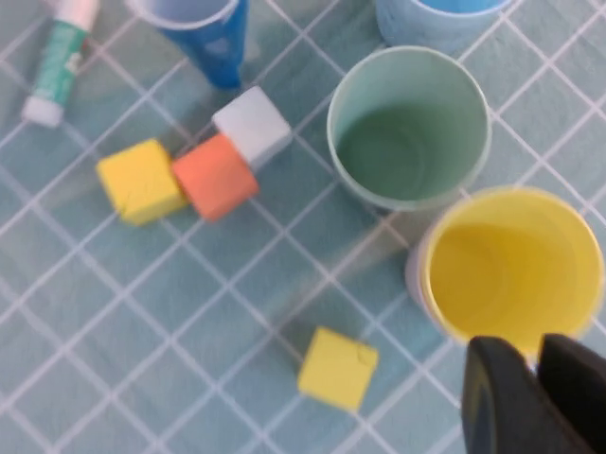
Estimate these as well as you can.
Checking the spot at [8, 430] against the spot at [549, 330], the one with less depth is the spot at [549, 330].
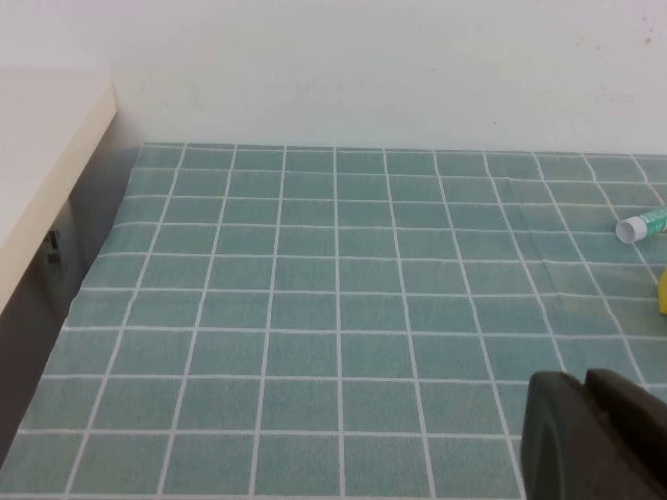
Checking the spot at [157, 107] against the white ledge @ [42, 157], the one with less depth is the white ledge @ [42, 157].
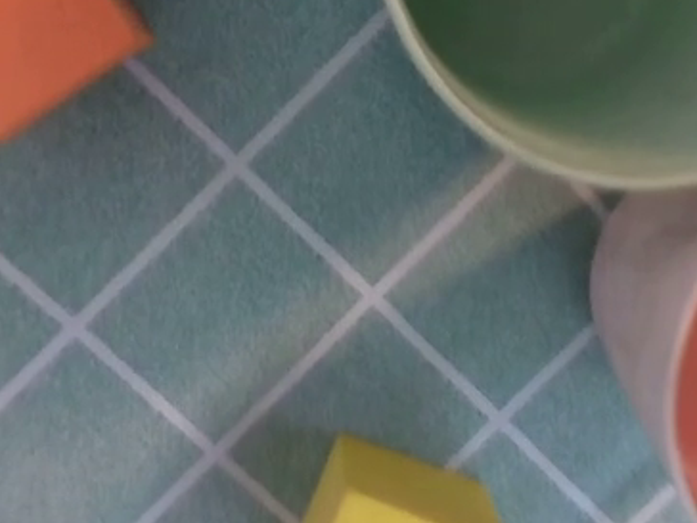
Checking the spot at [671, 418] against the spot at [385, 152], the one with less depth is the spot at [671, 418].
